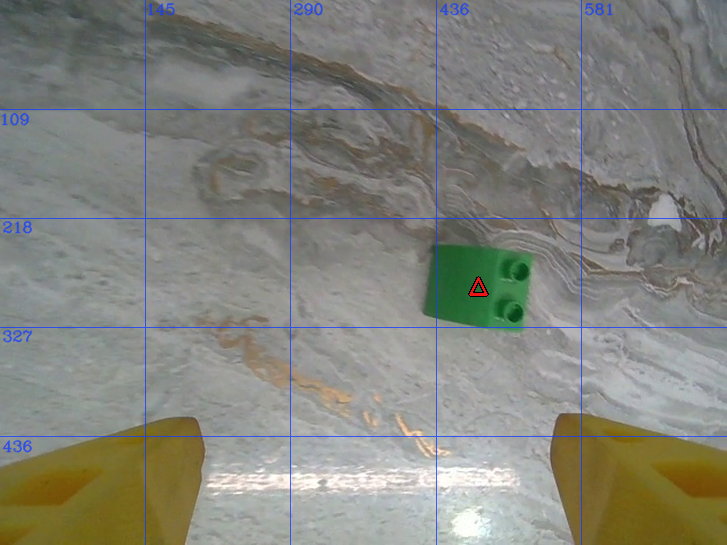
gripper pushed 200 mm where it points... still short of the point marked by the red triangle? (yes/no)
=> no
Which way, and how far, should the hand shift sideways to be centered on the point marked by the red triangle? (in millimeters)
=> 41 mm right
